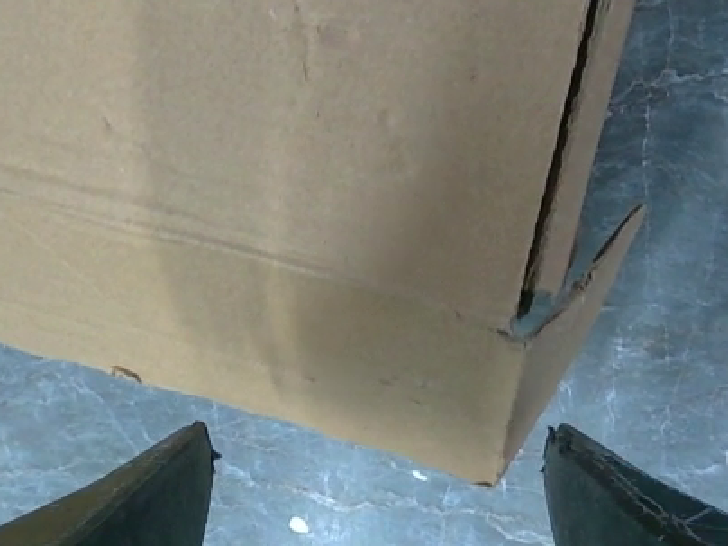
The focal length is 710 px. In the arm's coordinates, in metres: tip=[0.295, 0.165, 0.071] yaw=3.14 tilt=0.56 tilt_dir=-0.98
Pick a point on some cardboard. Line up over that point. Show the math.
Cardboard: at (258, 172)
Spot straight below the gripper: (446, 337)
Gap right in the image ≈ -0.019 m
Gap up in the image ≈ 0.056 m
Image right, in the arm's axes = (cos(yaw), sin(yaw)) = (cos(3.14), sin(3.14)) = (-1.000, 0.002)
Image up, in the arm's axes = (-sin(yaw), cos(yaw)) = (-0.002, -1.000)
Move = gap right × image right + gap up × image up = -0.019 × (-1.000, 0.002) + 0.056 × (-0.002, -1.000) = (0.019, -0.056) m
New position = tip + move = (0.295, 0.165) + (0.019, -0.056) = (0.314, 0.109) m
Length of the move = √(0.019² + (-0.056)²) = 0.059 m
Lined up already (within 0.02 m)? 0.059 ≥ 0.02, so no
